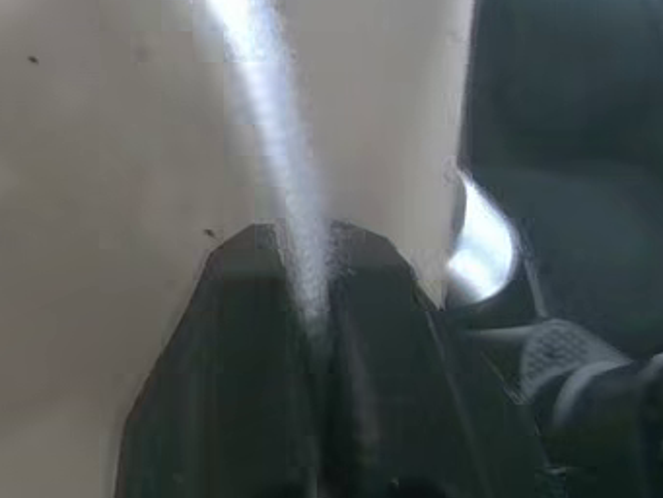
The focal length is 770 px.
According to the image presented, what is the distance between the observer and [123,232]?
0.358 feet

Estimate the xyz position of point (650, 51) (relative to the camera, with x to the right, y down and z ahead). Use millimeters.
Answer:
(336, -211, 854)

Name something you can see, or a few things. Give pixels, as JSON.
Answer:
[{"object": "strap", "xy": [244, 43]}]

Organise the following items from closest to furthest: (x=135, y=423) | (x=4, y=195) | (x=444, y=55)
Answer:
(x=135, y=423)
(x=4, y=195)
(x=444, y=55)

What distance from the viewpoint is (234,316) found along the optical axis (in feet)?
0.230

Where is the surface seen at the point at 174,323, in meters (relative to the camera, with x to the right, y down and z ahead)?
(-0.022, 0.010, 0.107)

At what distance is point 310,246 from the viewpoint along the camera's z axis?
81 millimetres

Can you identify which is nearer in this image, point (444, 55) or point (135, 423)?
point (135, 423)

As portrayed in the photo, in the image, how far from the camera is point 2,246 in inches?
3.88

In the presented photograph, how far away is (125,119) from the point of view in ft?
0.368

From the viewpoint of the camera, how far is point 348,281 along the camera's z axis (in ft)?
0.248

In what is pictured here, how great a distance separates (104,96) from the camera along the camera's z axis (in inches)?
4.42

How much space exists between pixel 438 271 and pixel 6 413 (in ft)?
0.247

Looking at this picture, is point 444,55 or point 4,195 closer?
point 4,195

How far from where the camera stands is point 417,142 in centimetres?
15.3

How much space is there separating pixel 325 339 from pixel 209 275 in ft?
0.045
